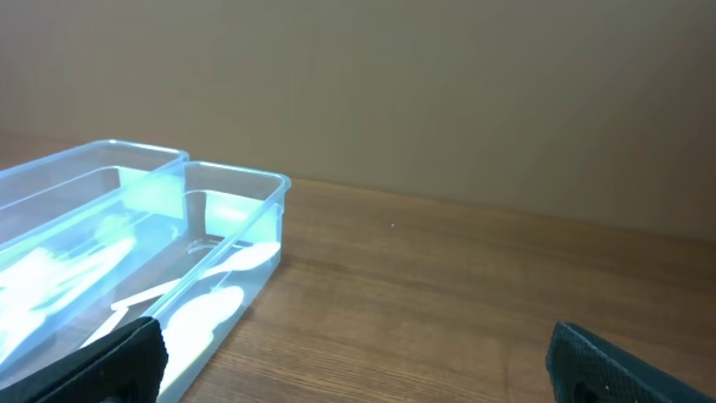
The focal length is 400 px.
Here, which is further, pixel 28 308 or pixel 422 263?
pixel 422 263

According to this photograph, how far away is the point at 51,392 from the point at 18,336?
0.323m

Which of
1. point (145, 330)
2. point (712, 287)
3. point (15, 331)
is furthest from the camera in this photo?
point (712, 287)

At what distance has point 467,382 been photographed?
319 millimetres

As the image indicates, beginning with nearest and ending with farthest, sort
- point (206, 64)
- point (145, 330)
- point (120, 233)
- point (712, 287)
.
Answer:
point (145, 330) < point (120, 233) < point (712, 287) < point (206, 64)

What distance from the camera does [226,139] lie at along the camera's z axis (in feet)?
2.187

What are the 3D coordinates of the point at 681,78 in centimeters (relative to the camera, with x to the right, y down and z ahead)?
(40.0, -15.2, 48.4)

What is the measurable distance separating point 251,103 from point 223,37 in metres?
0.104

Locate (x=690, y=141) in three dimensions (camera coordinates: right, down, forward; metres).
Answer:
(0.435, -0.079, 0.512)

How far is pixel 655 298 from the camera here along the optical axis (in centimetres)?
43.6

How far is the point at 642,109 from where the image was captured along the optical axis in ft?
1.667

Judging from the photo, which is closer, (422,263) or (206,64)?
(422,263)

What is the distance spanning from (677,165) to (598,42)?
0.667ft

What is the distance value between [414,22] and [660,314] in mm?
444

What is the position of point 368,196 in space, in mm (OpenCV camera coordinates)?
(17, -9, 619)

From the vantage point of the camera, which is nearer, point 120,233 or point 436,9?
point 120,233

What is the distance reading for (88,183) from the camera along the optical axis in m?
0.460

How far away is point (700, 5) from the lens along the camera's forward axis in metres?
0.448

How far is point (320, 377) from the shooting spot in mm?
312

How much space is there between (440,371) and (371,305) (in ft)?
0.309

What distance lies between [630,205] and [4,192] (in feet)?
2.477

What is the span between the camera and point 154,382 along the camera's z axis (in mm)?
92

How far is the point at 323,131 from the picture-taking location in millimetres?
620
